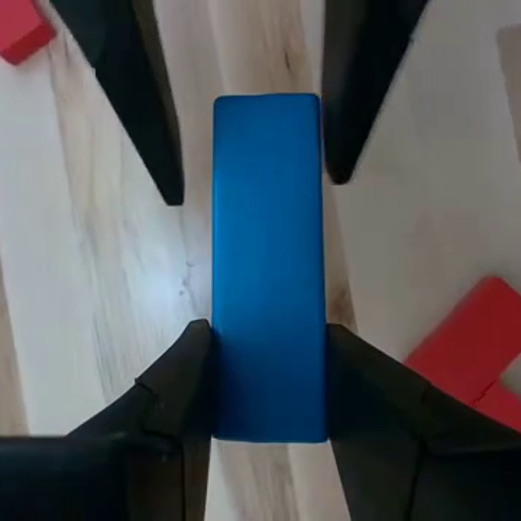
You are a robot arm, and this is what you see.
How big is the blue block at <269, 275> along its longest side?
(A) 21 mm (B) 11 mm (C) 74 mm (D) 39 mm
Answer:
(C) 74 mm
What gripper opening do I need for the blue block at <269, 275>?
(A) 23 mm (B) 11 mm
Answer:
(A) 23 mm
the depth at the blue block at <269, 275>?
(A) 99 mm (B) 51 mm
Answer:
(A) 99 mm
